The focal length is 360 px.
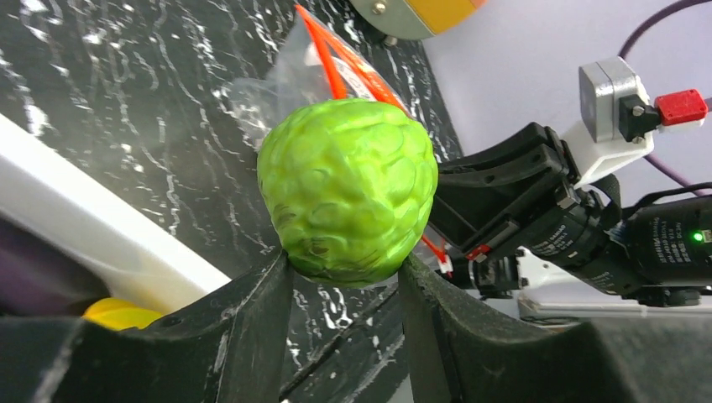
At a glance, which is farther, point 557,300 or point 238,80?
point 557,300

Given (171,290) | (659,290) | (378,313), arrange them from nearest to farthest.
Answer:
(171,290)
(659,290)
(378,313)

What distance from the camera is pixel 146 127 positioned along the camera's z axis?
0.363 meters

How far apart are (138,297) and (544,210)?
31.5 cm

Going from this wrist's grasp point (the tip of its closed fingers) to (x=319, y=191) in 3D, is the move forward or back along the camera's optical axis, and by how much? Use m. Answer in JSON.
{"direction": "back", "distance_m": 0.037}

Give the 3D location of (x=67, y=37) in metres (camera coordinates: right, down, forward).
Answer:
(-0.259, -0.154, 0.329)

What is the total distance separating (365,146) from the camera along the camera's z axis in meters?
0.111

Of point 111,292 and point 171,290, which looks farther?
point 111,292

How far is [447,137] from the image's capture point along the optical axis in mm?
793

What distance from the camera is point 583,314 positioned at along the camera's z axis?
70.6cm

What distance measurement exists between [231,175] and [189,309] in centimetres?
35.8

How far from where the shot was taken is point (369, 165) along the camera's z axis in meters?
0.109

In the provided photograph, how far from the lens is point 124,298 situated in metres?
0.307

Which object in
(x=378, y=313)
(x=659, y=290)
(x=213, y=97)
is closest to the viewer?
(x=659, y=290)

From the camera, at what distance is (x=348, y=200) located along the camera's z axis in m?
0.110

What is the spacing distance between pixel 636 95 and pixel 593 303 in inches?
24.84

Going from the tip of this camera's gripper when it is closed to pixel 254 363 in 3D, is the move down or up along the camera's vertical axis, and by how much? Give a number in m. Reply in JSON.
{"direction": "down", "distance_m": 0.020}

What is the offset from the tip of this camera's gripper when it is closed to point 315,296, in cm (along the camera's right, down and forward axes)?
(-4.2, 9.9, 31.8)

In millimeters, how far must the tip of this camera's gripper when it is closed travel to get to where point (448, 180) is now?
146

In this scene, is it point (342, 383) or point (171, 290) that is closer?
point (171, 290)

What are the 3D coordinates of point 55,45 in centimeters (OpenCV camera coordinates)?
(-26.4, -14.3, 32.2)

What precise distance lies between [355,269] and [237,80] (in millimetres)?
398

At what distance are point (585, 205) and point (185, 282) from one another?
0.280 metres

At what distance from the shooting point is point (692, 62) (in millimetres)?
581

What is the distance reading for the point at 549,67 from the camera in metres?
0.702

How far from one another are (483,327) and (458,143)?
0.805 metres

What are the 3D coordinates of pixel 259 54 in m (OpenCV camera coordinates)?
(-0.119, -0.200, 0.481)
